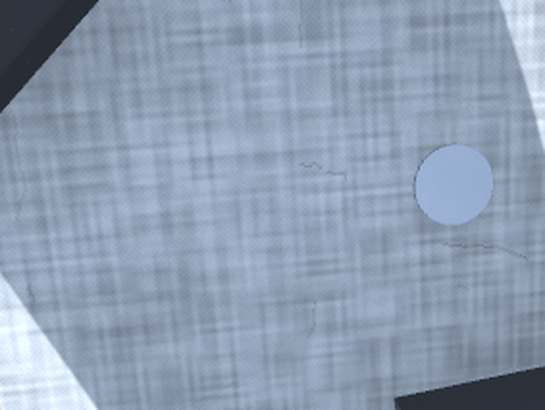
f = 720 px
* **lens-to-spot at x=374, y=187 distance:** 8.3 inches
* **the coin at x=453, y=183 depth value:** 8.3 inches
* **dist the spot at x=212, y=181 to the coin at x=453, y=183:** 2.7 inches
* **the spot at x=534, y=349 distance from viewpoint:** 8.8 inches
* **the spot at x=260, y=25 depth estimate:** 7.8 inches
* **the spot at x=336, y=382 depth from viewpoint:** 8.6 inches
